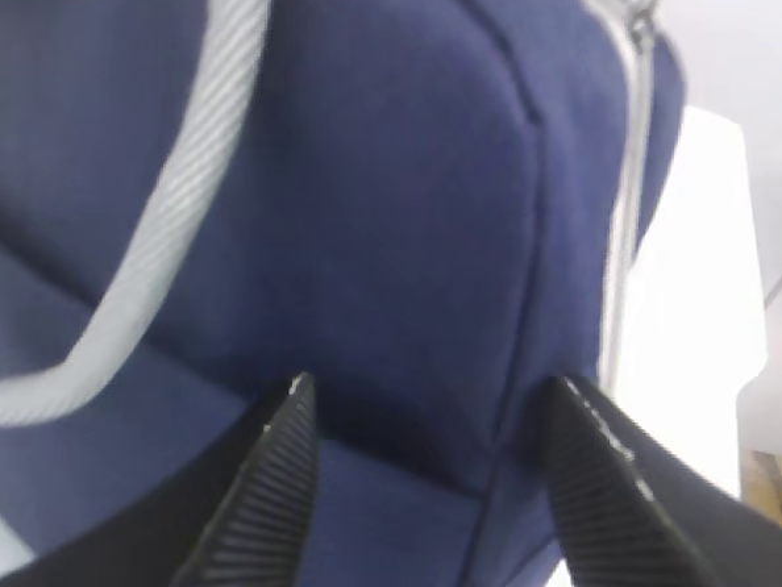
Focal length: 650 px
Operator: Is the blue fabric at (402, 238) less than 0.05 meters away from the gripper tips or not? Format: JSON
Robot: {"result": true}
